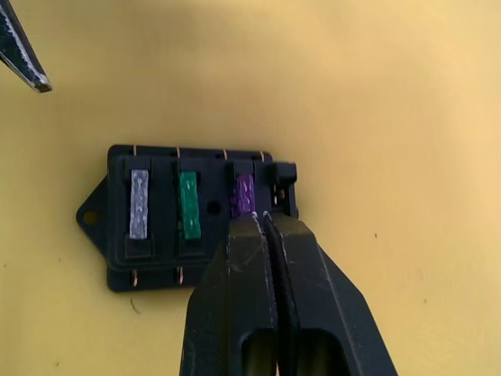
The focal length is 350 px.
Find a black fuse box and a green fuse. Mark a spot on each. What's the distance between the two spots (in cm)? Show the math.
Black fuse box: pixel (162, 260), depth ≈ 11.7 cm
Green fuse: pixel (188, 183), depth ≈ 12.4 cm
Gap across the image ≈ 2.7 cm
Depth gap = 12.4 - 11.7 = 0.7 cm
Total distance = sqrt(gap across the image^2 + depth gap^2) = sqrt(2.7^2 + 0.7^2) = 2.8 cm
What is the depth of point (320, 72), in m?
0.163
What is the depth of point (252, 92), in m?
0.153
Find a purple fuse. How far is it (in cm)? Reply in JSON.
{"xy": [242, 198], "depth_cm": 12.8}
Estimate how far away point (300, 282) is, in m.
0.066
